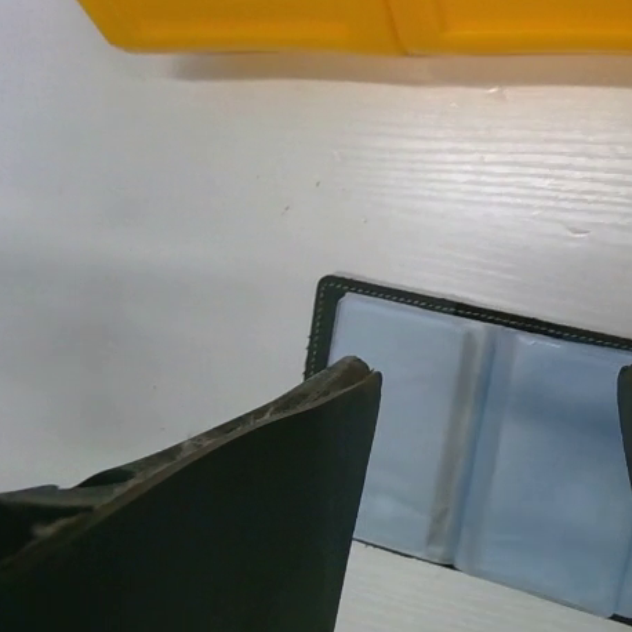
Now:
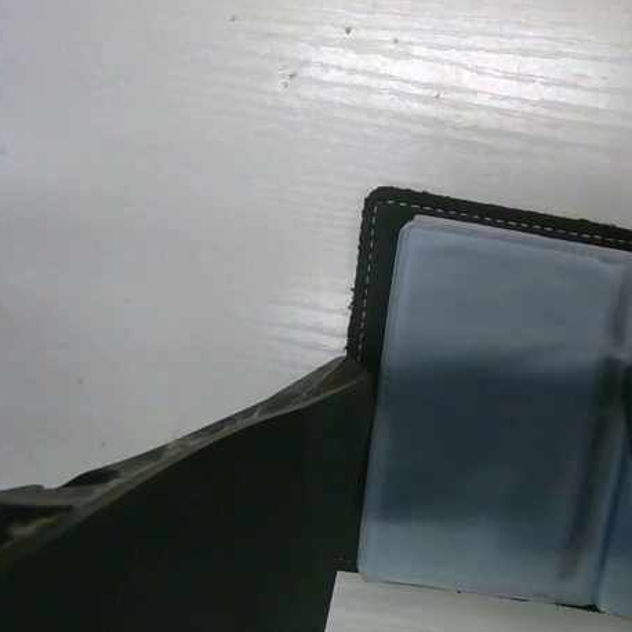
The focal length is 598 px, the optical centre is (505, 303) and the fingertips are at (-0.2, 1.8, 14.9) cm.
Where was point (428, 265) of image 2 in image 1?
[353, 324]
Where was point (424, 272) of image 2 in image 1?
[350, 328]
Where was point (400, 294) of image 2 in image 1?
[334, 340]
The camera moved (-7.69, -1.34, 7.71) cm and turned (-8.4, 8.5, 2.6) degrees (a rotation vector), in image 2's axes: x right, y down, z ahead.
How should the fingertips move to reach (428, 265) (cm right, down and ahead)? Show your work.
Same point in image 1: (353, 324)
Lens distortion: small
Without the rotation = (353, 324) rotated by (8.4, -8.5, -2.6) degrees = (252, 244)
Disparity in x = 252 - 428 = -176 px
Pixels from centre = 252 - 505 = -253 px
Depth = (focal length * move right - pixels from centre * move ahead) / disparity = (598 * (-7.69) - (-253) * 7.71) / (-176) = (-4598.62 - (-1950.63)) / (-176) = -2647.99 / (-176) = 15.0 cm
Right of the camera = (x - centre x) * depth / focal length = (428 - 505) * 15.0 / 598 = -1.9 cm
Down from the camera = (y - centre y) * depth / focal length = (265 - 303) * 15.0 / 598 = -1.0 cm
Offset = (right, down, depth) - fingertips = (-1.9, -1.0, 15.0) - (-0.2, 1.8, 14.9) = (-1.7, -2.8, 0.1) cm
Between the fingers? no
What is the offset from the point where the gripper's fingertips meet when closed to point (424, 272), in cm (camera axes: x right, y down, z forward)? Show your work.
Same point in image 1: (350, 328)
Lens distortion: small
Without the rotation = (350, 328) rotated by (8.4, -8.5, -2.6) degrees = (249, 248)
Disparity in x = 249 - 424 = -175 px
Pixels from centre = 249 - 505 = -256 px
Depth = (focal length * move right - pixels from centre * move ahead) / disparity = (598 * (-7.69) - (-256) * 7.71) / (-175) = (-4598.62 - (-1973.76)) / (-175) = -2624.86 / (-175) = 15.0 cm
Right of the camera = (x - centre x) * depth / focal length = (424 - 505) * 15.0 / 598 = -2.0 cm
Down from the camera = (y - centre y) * depth / focal length = (272 - 303) * 15.0 / 598 = -0.8 cm
Offset = (right, down, depth) - fingertips = (-2.0, -0.8, 15.0) - (-0.2, 1.8, 14.9) = (-1.8, -2.6, 0.1) cm
Between the fingers? no
